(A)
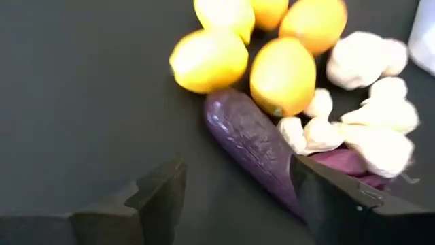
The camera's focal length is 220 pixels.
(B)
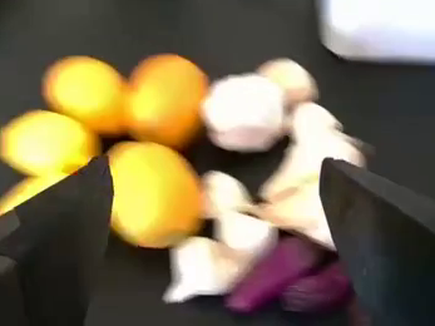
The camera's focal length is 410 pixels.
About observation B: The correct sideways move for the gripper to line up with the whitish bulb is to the right.
